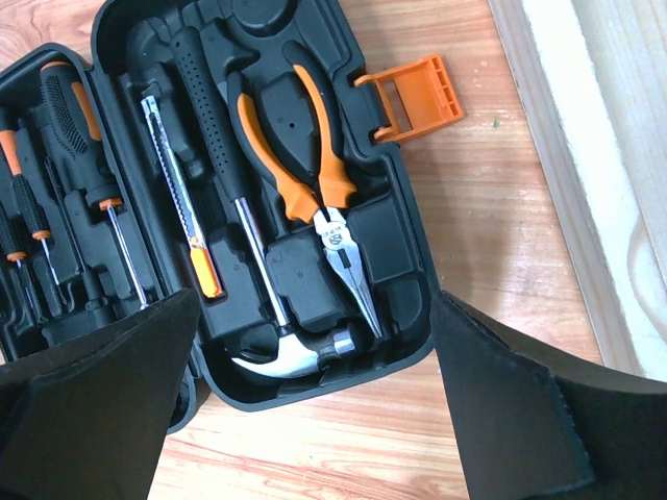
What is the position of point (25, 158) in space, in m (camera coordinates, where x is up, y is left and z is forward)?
(0.060, 0.209, 0.274)

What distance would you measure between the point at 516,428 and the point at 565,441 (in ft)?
0.059

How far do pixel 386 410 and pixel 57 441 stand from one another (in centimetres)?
19.3

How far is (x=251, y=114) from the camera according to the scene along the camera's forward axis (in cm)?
22.1

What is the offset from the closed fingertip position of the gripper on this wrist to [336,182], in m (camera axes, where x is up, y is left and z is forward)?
(0.052, -0.009, 0.059)

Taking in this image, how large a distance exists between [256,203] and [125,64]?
0.126m

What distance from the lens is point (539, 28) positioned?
15.4 cm

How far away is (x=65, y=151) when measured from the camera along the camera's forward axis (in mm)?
273

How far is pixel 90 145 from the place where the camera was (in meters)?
0.252

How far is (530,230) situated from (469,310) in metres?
0.110

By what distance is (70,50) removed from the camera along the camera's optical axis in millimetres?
247

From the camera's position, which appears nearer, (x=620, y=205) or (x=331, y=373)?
(x=620, y=205)

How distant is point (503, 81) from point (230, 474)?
292 millimetres

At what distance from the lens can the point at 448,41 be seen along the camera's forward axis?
8.36 inches

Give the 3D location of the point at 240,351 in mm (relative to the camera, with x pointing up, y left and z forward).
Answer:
(-61, 53, 237)

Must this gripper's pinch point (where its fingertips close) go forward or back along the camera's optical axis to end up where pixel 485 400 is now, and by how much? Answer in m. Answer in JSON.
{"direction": "back", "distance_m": 0.050}

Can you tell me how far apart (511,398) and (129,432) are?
9.0 centimetres

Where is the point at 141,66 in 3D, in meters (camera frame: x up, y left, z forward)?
(0.117, 0.122, 0.259)

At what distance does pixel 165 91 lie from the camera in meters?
0.241

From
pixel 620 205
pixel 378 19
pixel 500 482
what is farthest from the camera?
pixel 378 19

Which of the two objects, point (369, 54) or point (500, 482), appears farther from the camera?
point (369, 54)

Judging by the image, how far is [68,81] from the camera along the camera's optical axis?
0.252 meters

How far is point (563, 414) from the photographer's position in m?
0.066

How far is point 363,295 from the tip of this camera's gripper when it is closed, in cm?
6.9

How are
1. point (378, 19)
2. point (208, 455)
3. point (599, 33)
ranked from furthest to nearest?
point (208, 455), point (378, 19), point (599, 33)

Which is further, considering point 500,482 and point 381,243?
point 381,243

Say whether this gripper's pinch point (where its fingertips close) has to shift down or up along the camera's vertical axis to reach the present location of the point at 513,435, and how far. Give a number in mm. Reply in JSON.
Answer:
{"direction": "down", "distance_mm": 20}
